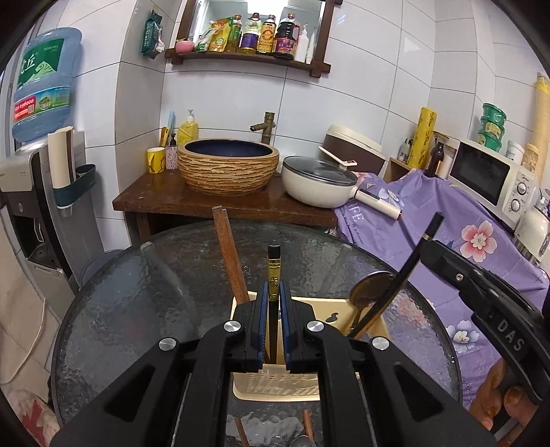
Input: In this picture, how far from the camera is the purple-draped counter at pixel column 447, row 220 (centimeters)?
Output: 65 cm
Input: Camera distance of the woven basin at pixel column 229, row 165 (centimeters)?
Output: 60 cm
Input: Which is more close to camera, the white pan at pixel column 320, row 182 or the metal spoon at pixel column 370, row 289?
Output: the metal spoon
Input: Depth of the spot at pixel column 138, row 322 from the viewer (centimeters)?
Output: 27 cm
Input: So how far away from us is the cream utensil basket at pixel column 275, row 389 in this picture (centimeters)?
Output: 18 cm
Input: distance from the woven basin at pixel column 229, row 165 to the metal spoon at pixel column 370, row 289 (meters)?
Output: 0.54 m
